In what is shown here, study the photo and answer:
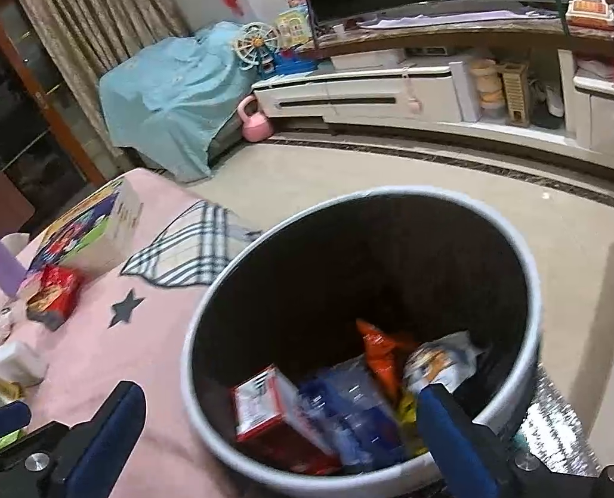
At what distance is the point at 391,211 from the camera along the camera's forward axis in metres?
0.254

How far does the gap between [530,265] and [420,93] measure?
117.6 centimetres

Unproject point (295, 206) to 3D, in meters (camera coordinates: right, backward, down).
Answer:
(-0.043, -1.342, -0.156)

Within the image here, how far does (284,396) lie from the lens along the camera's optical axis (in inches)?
8.48

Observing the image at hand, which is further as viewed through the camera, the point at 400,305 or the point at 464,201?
the point at 400,305

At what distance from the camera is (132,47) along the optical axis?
87.02 inches

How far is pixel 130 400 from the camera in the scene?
94 mm

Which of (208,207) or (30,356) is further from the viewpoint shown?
(208,207)

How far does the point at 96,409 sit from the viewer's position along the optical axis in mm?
233

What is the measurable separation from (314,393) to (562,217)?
2.986ft

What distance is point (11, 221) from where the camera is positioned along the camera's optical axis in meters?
2.893

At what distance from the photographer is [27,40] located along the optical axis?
5.945 feet

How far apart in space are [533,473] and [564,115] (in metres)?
1.177

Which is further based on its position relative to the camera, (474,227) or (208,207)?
(208,207)

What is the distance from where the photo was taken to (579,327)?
58.8cm

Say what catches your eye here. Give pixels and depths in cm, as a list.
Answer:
- blue wrapper [347,411]: 22.1 cm
- TV cabinet [420,95]: 116.1 cm
- round white bin [350,282]: 29.2 cm
- cartoon snack bag [440,361]: 23.0 cm
- red milk carton [264,408]: 20.2 cm

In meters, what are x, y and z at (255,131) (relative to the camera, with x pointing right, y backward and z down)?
(-0.272, -1.938, -0.648)

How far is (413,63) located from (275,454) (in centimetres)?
129.5
